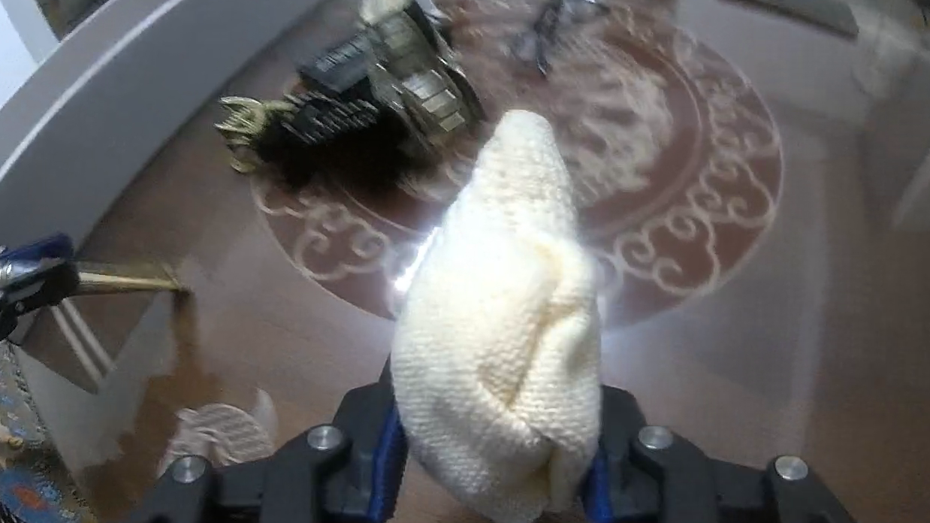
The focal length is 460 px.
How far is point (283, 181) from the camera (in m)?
0.280
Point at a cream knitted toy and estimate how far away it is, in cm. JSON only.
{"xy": [496, 337], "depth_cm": 7.7}
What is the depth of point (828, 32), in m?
0.347
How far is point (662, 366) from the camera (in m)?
0.186
